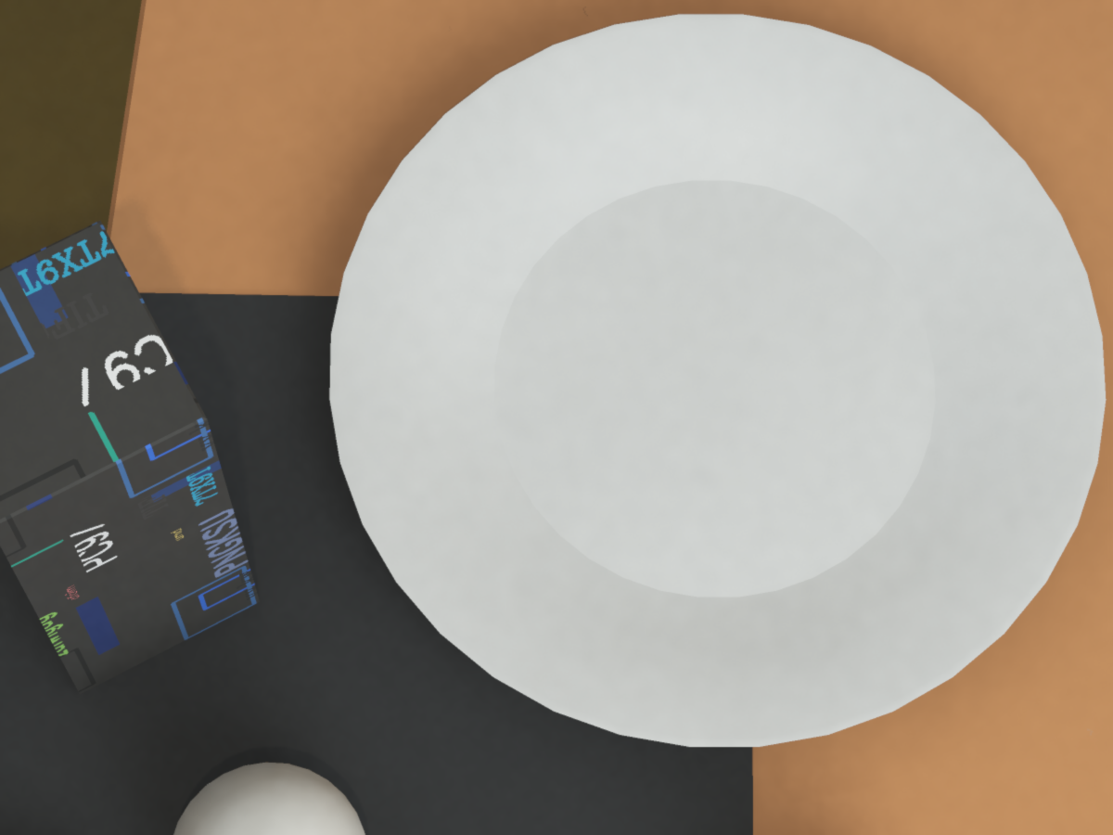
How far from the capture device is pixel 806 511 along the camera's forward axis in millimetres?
1142

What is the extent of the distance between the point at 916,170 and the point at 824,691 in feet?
0.632

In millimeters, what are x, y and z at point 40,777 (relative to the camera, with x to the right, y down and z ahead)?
(-172, 120, 1115)

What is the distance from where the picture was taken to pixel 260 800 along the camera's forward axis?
105.2cm

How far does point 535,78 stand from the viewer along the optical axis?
117.4 cm

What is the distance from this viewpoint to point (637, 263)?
1.171 m

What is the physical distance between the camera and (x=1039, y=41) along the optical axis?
1.204 m

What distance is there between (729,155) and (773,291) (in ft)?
0.172

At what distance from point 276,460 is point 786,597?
18.1cm

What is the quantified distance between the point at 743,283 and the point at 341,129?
0.505 ft

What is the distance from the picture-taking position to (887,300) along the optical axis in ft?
3.829

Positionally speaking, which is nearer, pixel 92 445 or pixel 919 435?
pixel 92 445

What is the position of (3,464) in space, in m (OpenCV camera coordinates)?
(-0.156, 0.013, 0.941)

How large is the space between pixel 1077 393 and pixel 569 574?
0.184 meters

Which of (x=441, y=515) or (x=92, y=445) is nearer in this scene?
(x=92, y=445)

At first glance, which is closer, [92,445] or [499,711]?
[92,445]

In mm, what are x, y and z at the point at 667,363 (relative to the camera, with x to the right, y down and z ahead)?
(38, -19, 1159)

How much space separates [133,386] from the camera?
949mm

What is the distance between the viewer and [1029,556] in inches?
44.16

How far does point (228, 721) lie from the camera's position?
1.122 meters
